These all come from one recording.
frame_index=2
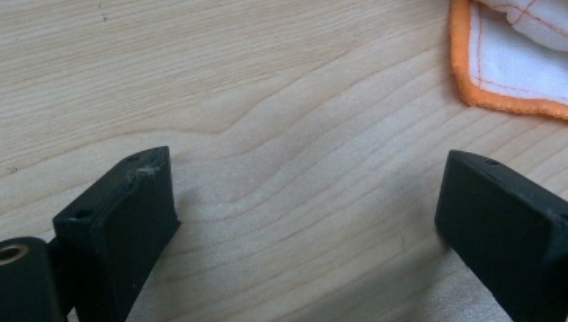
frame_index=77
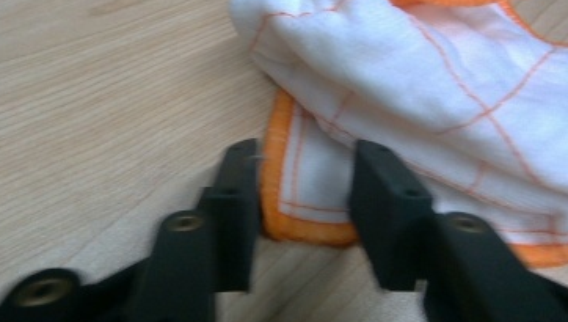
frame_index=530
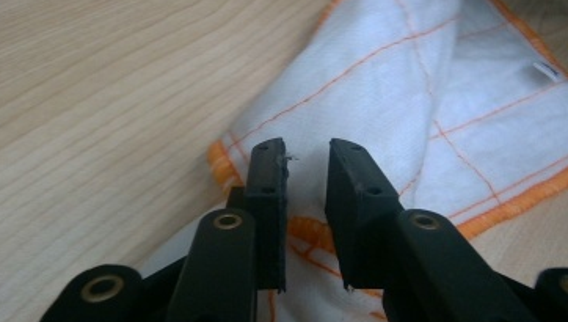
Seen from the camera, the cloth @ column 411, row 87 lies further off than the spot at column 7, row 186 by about 25 mm.
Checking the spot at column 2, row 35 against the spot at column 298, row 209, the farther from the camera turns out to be the spot at column 2, row 35.
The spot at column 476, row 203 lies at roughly 146 mm from the camera.
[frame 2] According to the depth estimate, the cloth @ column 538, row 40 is 132 mm from the camera.
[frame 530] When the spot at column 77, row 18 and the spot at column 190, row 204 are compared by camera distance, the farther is the spot at column 77, row 18.
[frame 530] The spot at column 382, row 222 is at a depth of 73 mm.
